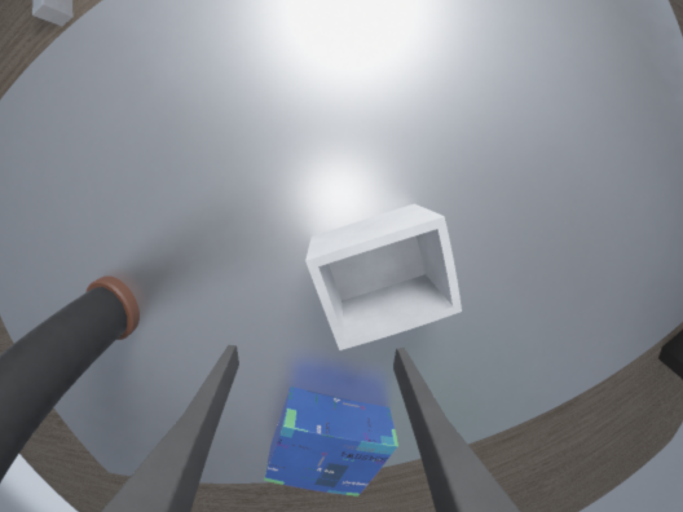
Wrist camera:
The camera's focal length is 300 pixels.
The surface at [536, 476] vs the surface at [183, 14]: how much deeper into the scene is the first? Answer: 127.2 cm
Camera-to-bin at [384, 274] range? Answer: 32.5 cm
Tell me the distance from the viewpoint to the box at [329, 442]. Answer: 30.7 cm
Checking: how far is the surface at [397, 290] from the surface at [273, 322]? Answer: 14.8 cm
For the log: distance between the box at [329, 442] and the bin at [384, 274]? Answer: 20.9 cm
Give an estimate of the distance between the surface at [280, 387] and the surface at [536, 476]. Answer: 244.7 cm
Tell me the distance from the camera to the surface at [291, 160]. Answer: 29.0 cm
